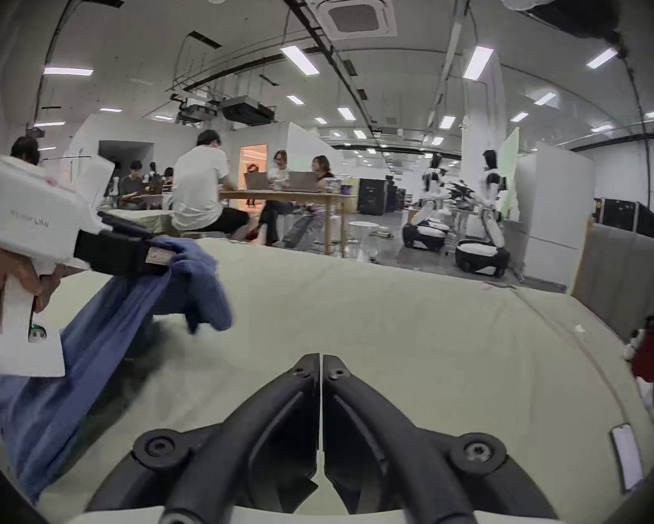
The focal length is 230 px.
what is distance between the spot at pixel (x=432, y=393) and the spot at pixel (x=460, y=337)
Measure in m. Answer in JSON.
Answer:
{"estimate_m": 0.20}
How far back from the lens is the spot at pixel (x=129, y=206), in m? Answer in JSON.
Answer:
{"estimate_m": 2.50}
Judging by depth only, is the spot at pixel (x=409, y=181) nearer to the viewer than the spot at pixel (x=289, y=180)? Answer in JSON.
Answer:
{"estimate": false}
